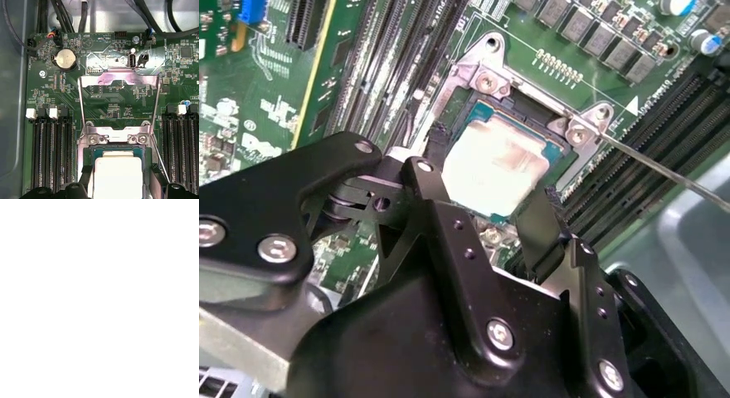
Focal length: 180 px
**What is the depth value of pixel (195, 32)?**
It's 16.9 centimeters away.

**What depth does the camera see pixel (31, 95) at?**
Looks like 17.9 centimeters.

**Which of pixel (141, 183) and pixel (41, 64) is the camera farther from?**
Farther: pixel (41, 64)

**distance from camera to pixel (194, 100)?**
That's 16.8 centimeters.

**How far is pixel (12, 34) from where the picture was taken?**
It's about 16.0 centimeters away.

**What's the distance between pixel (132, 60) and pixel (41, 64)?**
Somewhere around 9.2 centimeters.

